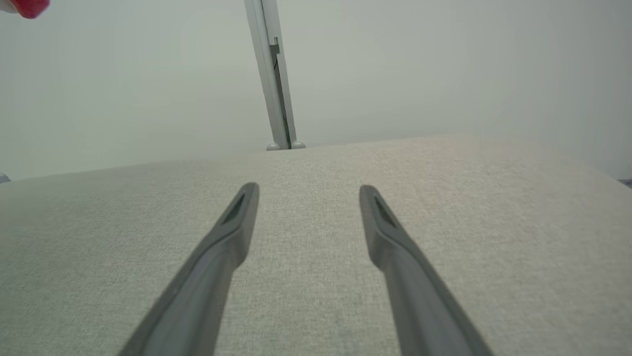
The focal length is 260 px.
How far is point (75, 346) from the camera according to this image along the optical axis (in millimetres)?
161

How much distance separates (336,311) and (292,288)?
36 millimetres

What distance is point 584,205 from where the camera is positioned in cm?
22.7

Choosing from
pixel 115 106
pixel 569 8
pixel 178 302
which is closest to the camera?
pixel 178 302

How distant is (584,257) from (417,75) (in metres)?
0.511

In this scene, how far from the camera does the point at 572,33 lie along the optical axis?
0.528 meters

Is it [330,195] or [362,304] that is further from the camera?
[330,195]

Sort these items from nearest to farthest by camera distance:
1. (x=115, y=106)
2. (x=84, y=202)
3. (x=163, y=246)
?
(x=163, y=246) < (x=84, y=202) < (x=115, y=106)

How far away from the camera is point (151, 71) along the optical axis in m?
0.602

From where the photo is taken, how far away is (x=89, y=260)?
0.224 m

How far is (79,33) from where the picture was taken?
557 mm

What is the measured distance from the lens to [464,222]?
0.223 m

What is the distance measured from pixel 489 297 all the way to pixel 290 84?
0.572 meters

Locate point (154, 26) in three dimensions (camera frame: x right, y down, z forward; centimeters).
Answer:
(-36.4, -34.0, 55.0)

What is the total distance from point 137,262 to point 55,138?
0.813 metres

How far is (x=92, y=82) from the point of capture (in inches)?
24.37

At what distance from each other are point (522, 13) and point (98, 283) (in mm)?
818

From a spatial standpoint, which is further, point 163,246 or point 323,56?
point 323,56

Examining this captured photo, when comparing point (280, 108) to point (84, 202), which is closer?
point (84, 202)

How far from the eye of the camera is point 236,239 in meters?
0.080

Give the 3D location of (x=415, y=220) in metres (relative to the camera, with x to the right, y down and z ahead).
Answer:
(0.090, 0.038, 0.230)

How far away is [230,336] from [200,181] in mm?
217

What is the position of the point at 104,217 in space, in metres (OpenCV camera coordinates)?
(-0.242, 0.045, 0.280)
